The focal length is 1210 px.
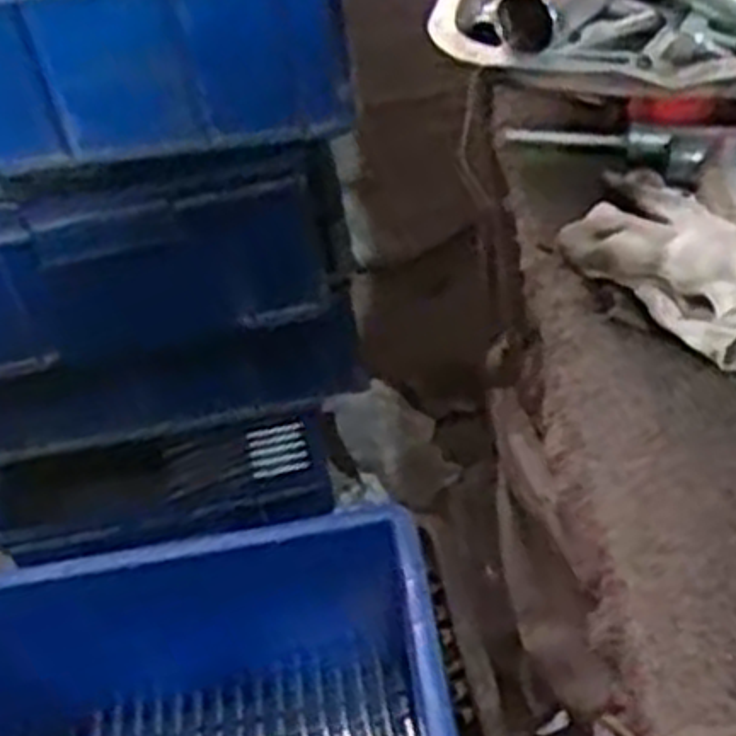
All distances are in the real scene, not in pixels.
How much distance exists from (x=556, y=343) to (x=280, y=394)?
62.1 cm

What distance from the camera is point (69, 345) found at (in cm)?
99.7

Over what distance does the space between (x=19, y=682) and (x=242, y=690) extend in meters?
0.132

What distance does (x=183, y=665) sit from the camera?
0.718m

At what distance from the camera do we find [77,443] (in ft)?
3.624

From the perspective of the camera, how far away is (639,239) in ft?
1.603

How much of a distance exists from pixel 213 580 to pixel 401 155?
0.780 metres

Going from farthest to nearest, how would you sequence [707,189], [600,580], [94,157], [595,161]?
[94,157], [595,161], [707,189], [600,580]

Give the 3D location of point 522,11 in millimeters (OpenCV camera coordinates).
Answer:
(68, -152, 549)

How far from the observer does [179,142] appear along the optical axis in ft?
2.856

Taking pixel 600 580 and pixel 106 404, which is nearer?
pixel 600 580

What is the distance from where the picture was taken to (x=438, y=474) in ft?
3.709

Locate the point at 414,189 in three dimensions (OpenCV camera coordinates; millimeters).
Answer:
(56, -199, 1431)

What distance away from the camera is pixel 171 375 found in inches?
41.32

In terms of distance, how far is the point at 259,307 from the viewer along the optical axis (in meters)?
0.991

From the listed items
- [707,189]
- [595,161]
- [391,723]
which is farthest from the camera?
[391,723]

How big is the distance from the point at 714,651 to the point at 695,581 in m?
0.027

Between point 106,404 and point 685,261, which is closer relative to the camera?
point 685,261

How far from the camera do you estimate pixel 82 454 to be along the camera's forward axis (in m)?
1.122

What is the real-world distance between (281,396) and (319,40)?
0.350 m

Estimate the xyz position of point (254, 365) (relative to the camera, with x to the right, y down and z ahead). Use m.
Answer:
(-0.095, 0.001, 1.050)

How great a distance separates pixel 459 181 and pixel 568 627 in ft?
2.178

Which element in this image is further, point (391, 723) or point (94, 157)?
point (94, 157)
